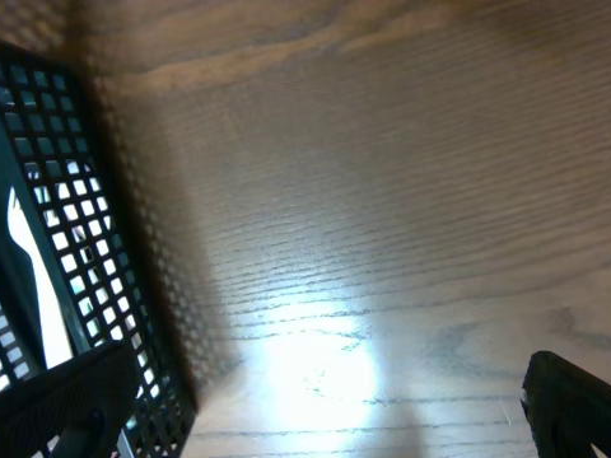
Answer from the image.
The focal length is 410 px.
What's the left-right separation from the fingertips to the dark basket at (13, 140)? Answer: Looks like 0.145 metres left.
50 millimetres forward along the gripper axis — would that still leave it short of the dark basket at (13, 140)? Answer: Yep
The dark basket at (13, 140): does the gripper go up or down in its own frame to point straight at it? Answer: Go up.
